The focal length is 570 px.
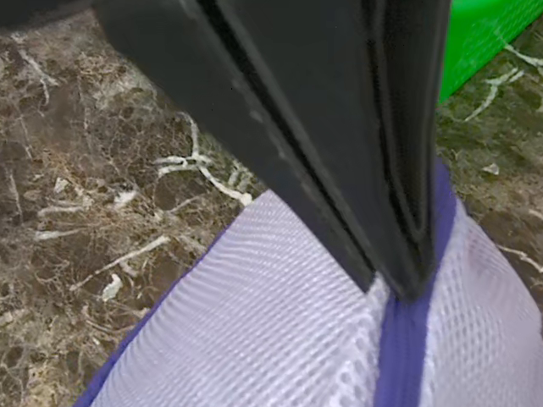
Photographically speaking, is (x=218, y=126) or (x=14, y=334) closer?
(x=218, y=126)

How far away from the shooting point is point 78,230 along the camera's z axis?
358 mm

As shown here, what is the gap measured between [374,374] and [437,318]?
0.064ft

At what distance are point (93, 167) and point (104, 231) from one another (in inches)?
1.93

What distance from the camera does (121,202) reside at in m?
0.368

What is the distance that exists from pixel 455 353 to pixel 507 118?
0.298 metres

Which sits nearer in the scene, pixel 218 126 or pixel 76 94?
pixel 218 126

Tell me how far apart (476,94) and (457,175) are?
0.252ft

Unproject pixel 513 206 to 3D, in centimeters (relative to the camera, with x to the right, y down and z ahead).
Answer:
(15.0, 0.0, 33.2)

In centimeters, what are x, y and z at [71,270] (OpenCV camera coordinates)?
(-10.4, 3.7, 34.1)

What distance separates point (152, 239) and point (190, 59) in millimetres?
254

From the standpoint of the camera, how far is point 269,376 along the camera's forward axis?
0.130 meters

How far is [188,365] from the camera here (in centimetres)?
15.2

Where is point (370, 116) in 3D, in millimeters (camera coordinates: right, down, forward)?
(17, -13, 98)

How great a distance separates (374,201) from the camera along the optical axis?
10.7cm

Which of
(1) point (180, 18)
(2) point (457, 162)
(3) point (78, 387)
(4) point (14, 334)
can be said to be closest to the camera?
(1) point (180, 18)

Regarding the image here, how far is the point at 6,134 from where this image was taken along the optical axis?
41.4 centimetres

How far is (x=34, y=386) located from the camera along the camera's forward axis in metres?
0.298

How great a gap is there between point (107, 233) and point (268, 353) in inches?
9.34

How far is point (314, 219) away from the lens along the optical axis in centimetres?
11.8

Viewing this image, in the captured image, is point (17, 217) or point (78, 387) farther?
point (17, 217)

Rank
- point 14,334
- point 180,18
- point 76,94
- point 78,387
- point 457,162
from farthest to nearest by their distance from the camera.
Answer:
1. point 76,94
2. point 457,162
3. point 14,334
4. point 78,387
5. point 180,18

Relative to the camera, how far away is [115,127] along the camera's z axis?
410 millimetres
